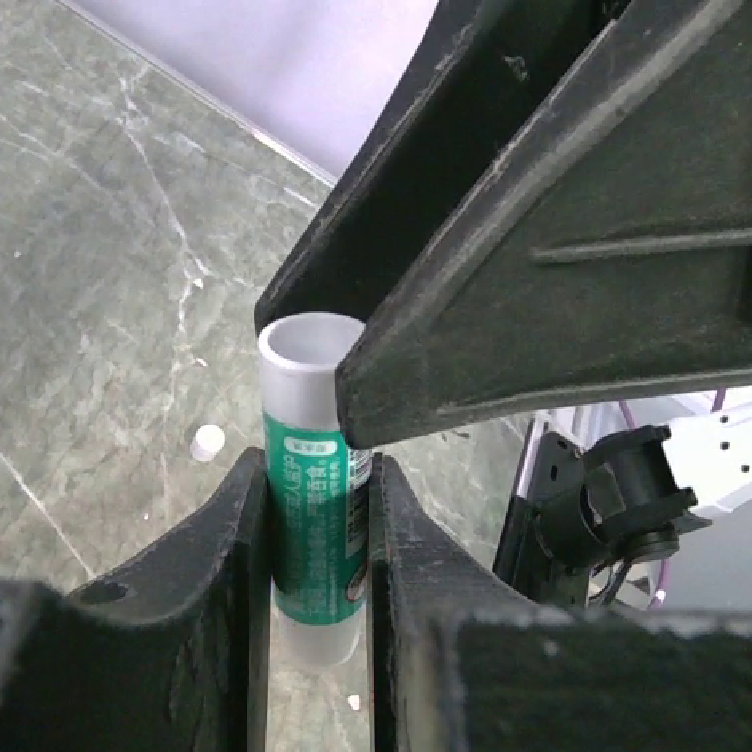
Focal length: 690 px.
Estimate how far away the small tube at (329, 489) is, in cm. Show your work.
Physical size ~ 1.6 cm
Opposite edges: (270, 492), (361, 488)
Size in the image = sqrt((361 - 270)**2 + (492 - 488)**2) = 91 px
Distance = focal length * physical size / size in the image = 690 * 1.6 / 91 = 12.1 cm
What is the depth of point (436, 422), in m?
0.098
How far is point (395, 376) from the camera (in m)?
0.091
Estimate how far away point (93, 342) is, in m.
0.495
